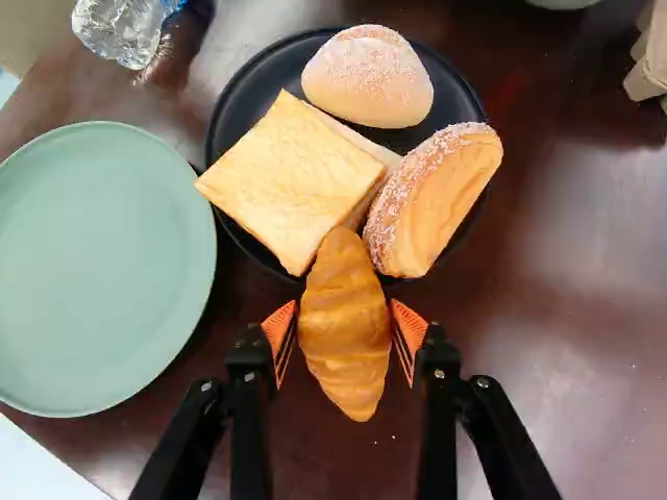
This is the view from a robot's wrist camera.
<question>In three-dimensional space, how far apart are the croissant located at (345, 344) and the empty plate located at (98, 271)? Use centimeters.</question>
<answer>23.3 centimeters or so.</answer>
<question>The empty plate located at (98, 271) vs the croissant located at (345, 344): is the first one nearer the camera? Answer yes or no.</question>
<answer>no</answer>
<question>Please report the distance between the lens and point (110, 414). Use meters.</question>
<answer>Roughly 0.208 meters from the viewpoint.</answer>
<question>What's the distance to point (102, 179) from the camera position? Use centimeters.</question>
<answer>The camera is 23.2 centimeters from point (102, 179).</answer>
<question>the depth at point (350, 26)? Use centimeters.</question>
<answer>24.6 centimeters, roughly.</answer>
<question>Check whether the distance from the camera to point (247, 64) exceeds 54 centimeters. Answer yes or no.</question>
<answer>no</answer>
